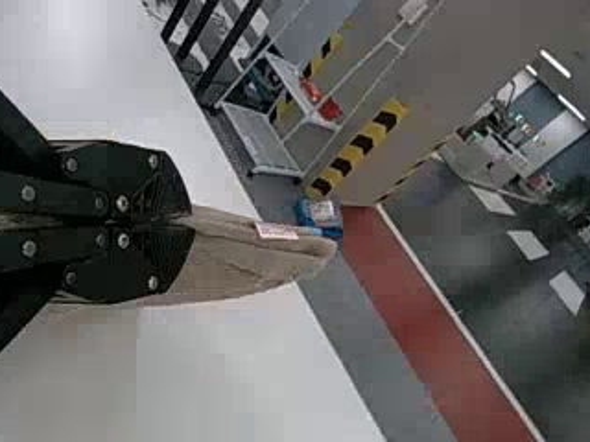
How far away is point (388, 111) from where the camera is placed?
2180 mm

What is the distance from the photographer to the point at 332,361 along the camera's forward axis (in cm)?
51.2

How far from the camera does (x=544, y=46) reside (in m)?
2.303

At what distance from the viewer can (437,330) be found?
2.487 m

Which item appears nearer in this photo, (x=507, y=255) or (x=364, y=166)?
(x=364, y=166)

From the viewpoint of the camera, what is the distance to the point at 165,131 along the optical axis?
0.611 metres

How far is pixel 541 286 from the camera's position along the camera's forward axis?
4.976 metres

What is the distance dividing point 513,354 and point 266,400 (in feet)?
10.453

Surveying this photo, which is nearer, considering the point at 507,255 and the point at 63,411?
the point at 63,411

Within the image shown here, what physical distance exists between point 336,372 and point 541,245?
25.681ft

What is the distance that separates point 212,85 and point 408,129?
50.52 inches

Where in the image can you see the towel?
(244, 264)

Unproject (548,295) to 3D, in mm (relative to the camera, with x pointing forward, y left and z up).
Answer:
(4873, -3254, -960)

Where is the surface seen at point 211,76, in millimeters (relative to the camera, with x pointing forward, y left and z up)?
(2396, 490, 854)

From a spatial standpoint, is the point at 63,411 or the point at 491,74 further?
the point at 491,74

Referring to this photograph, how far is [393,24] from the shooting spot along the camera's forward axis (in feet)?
7.129

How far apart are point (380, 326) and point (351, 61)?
1541mm

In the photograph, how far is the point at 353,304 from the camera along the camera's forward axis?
6.918 feet
